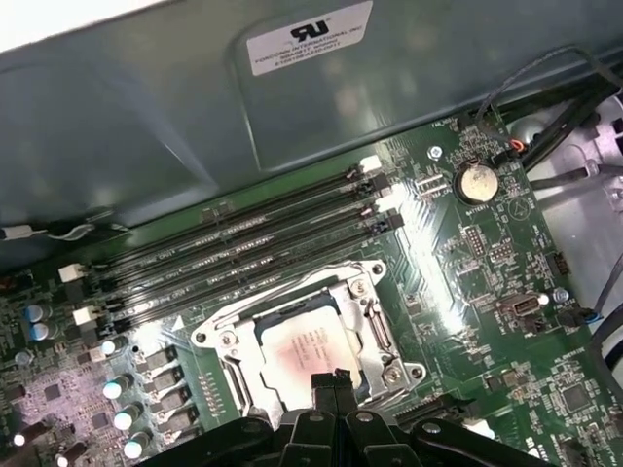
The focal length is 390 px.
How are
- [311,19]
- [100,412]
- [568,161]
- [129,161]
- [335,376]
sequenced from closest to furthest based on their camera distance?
[311,19] → [129,161] → [335,376] → [100,412] → [568,161]

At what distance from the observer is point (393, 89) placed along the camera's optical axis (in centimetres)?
14.4

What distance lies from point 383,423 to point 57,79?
0.367 ft

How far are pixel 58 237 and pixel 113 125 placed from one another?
0.307 ft

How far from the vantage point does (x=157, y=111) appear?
0.099 m

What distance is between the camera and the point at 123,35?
0.068 meters

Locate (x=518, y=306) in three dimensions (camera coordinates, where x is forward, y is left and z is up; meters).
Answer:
(0.191, -0.104, -0.035)

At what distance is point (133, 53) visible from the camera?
0.244 feet

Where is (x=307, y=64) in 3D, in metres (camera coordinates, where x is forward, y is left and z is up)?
(0.102, 0.001, 0.046)

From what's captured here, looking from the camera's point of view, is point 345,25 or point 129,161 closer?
point 345,25

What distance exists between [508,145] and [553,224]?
56mm

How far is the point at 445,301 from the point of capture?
20.0cm

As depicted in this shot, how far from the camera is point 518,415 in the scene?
197mm

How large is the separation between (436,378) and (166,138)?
16.8 cm

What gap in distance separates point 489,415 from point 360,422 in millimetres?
125

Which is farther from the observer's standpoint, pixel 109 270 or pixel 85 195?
pixel 109 270

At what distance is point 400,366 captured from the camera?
19.0cm

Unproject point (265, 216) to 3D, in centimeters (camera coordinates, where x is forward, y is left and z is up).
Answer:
(19.5, 2.2, 1.1)

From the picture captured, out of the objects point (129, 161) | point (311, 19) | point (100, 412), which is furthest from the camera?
point (100, 412)

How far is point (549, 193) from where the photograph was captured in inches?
8.85

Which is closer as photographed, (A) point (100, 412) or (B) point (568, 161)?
(A) point (100, 412)

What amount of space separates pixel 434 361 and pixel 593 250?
0.387 ft

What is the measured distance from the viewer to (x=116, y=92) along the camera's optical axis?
0.279 ft
